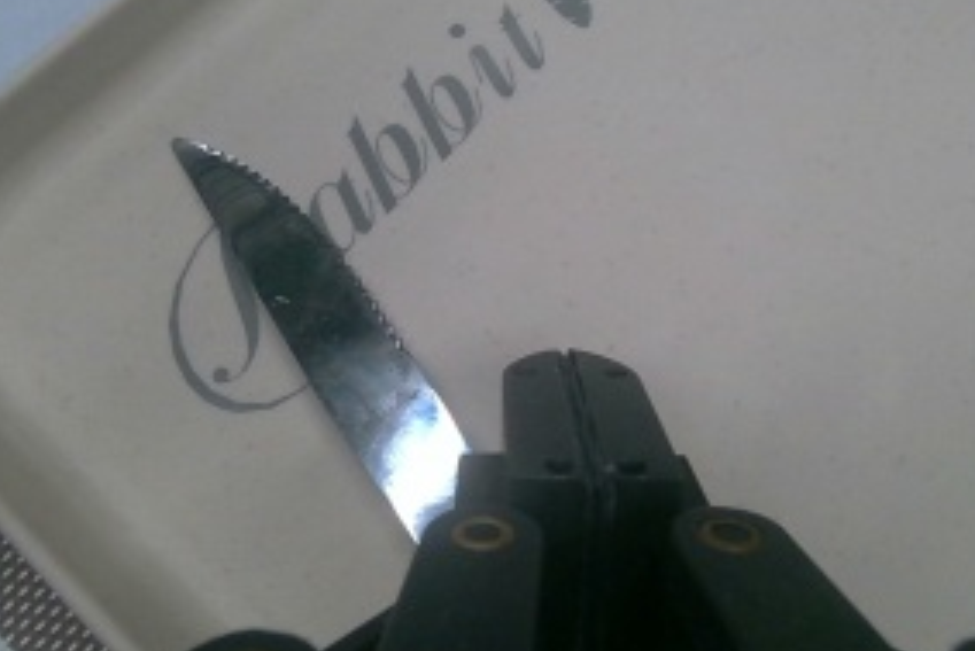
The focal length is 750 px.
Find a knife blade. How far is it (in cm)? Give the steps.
Location: (360, 370)
Opposite edges: (290, 343), (368, 292)
Apparent size = √((368 - 290)² + (343 - 292)²) = 93 px
Physical size ≈ 1.5 cm
Depth = focal length · physical size / apparent size = 750 · 1.5 / 93 = 12.1 cm
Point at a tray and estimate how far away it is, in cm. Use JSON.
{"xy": [818, 184], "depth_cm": 12.8}
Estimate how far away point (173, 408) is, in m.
0.117
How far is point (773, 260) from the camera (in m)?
0.124
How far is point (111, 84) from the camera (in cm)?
12.9
